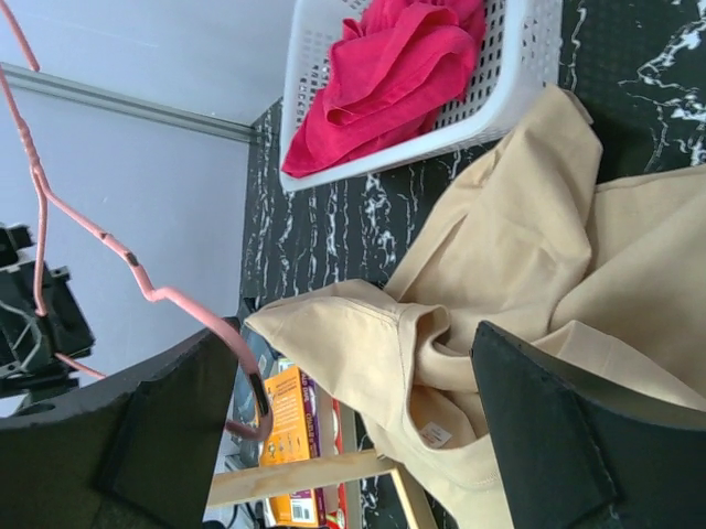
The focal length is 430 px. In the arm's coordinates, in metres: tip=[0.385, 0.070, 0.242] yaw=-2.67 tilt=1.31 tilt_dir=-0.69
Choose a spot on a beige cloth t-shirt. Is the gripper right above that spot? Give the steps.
Beige cloth t-shirt: at (527, 248)
Spot straight below the gripper: (574, 337)
Gap right in the image ~ -0.062 m
Gap up in the image ~ 0.071 m
Image right, in the arm's axes = (cos(yaw), sin(yaw)) = (cos(-2.67), sin(-2.67)) = (-0.891, -0.454)
Image up, in the arm's axes = (-sin(yaw), cos(yaw)) = (0.454, -0.891)
Move = gap right * image right + gap up * image up = -0.062 * (-0.891, -0.454) + 0.071 * (0.454, -0.891) = (0.087, -0.035) m
Target = tip + move = (0.385, 0.070) + (0.087, -0.035) = (0.472, 0.035) m
Length of the move = sqrt(0.087**2 + (-0.035)**2) = 0.094 m
Lined up (within 0.02 m)? 0.094 >= 0.02, so no
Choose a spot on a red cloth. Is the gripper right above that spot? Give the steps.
Red cloth: at (403, 61)
Spot straight below the gripper: (574, 337)
Gap right in the image ~ -0.134 m
Gap up in the image ~ 0.257 m
Image right, in the arm's axes = (cos(yaw), sin(yaw)) = (cos(-2.67), sin(-2.67)) = (-0.891, -0.454)
Image up, in the arm's axes = (-sin(yaw), cos(yaw)) = (0.454, -0.891)
Move = gap right * image right + gap up * image up = -0.134 * (-0.891, -0.454) + 0.257 * (0.454, -0.891) = (0.236, -0.168) m
Target = tip + move = (0.385, 0.070) + (0.236, -0.168) = (0.621, -0.098) m
Length of the move = sqrt(0.236**2 + (-0.168)**2) = 0.290 m
Lined up (within 0.02 m)? 0.290 >= 0.02, so no
